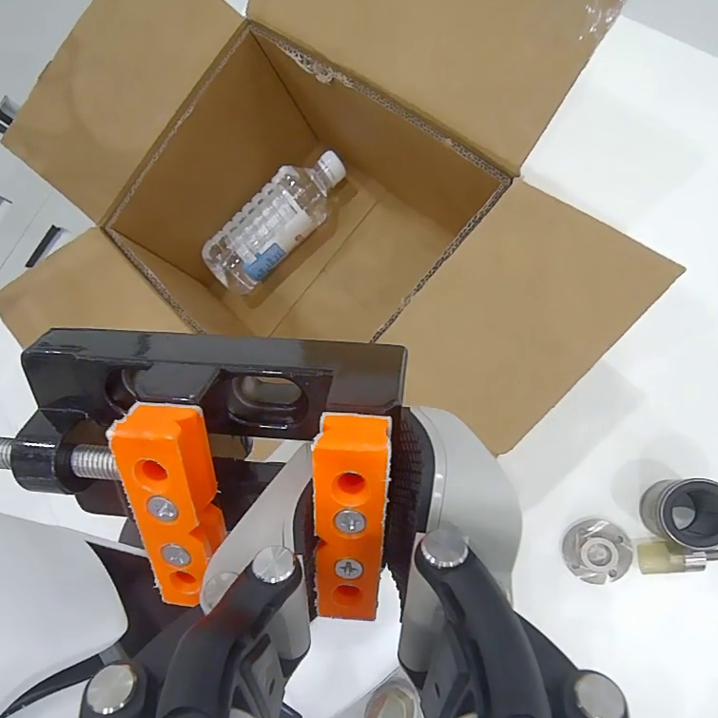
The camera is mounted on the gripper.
- Please estimate how far the bottle at pixel <276, 218> lies from the open box at pixel <538, 294>. Write numbers in words.
- thirty-three centimetres
- 16 centimetres of clearance, enough for the bottle at pixel <276, 218>? Write 1 for yes and 0 for no.
- 1
- Checking: how far is the open box at pixel <538, 294> from my camera right now? Write numbers in words.
- twenty-eight centimetres
- Guess the length of the bottle at pixel <276, 218>. Write numbers in words.
- nineteen centimetres
- Tell me the distance between the camera and the bottle at pixel <276, 218>. Write numbers in words.
- fifty centimetres
